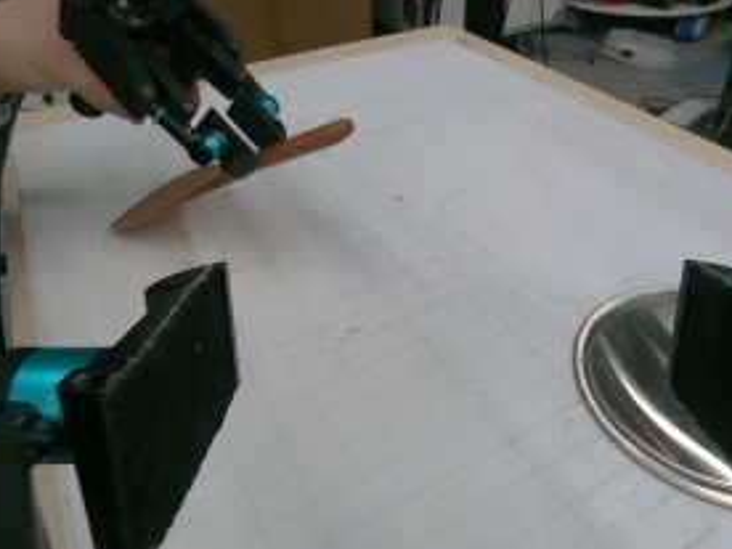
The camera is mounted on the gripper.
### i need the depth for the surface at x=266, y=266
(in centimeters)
38.8 cm

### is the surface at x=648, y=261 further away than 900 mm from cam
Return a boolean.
false

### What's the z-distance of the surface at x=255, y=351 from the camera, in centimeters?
32.8 cm

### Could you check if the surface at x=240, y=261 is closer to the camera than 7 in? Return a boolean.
false

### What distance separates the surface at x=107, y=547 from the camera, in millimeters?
67 mm

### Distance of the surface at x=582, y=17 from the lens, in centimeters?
288.9 cm

